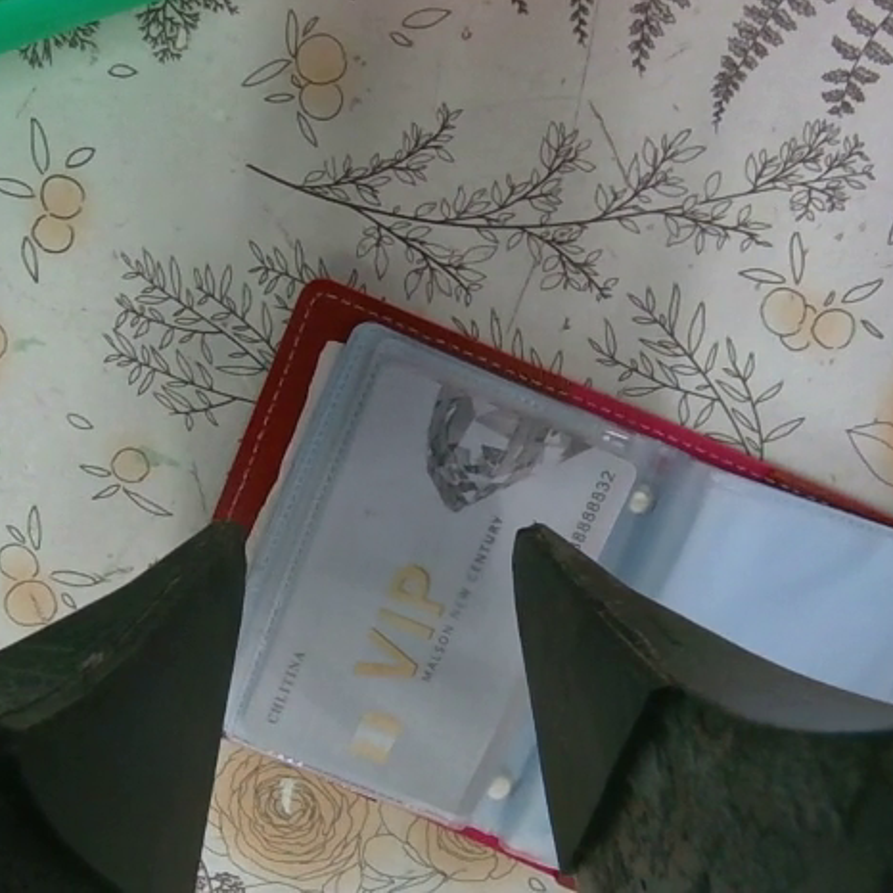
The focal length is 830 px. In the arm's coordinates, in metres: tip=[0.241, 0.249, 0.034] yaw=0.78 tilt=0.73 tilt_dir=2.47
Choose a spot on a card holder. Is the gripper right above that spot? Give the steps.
Card holder: pixel (788, 570)
Going straight down, the gripper lands at: (387, 520)
Offset right in the image ~ 0.079 m
Offset up in the image ~ -0.008 m
Image right, in the arm's axes = (cos(yaw), sin(yaw)) = (cos(0.78), sin(0.78)) = (0.711, 0.703)
Image up, in the arm's axes = (-sin(yaw), cos(yaw)) = (-0.703, 0.711)
Move = offset right * image right + offset up * image up = 0.079 * (0.711, 0.703) + (-0.008) * (-0.703, 0.711) = (0.062, 0.050) m
Target = tip + move = (0.241, 0.249) + (0.062, 0.050) = (0.303, 0.299) m
Distance to move = sqrt(0.062**2 + 0.050**2) = 0.080 m
Lined up (within 0.02 m)? 0.080 >= 0.02, so no
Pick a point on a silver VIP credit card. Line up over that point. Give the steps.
Silver VIP credit card: pixel (462, 455)
Going straight down, the gripper lands at: (387, 520)
Offset right in the image ~ 0.015 m
Offset up in the image ~ 0.014 m
Image right, in the arm's axes = (cos(yaw), sin(yaw)) = (cos(0.78), sin(0.78)) = (0.711, 0.703)
Image up, in the arm's axes = (-sin(yaw), cos(yaw)) = (-0.703, 0.711)
Move = offset right * image right + offset up * image up = 0.015 * (0.711, 0.703) + 0.014 * (-0.703, 0.711) = (0.001, 0.020) m
Target = tip + move = (0.241, 0.249) + (0.001, 0.020) = (0.242, 0.269) m
Distance to move = sqrt(0.001**2 + 0.020**2) = 0.02002 m
Lined up to begin with (within 0.02 m)? 0.02002 >= 0.02, so no
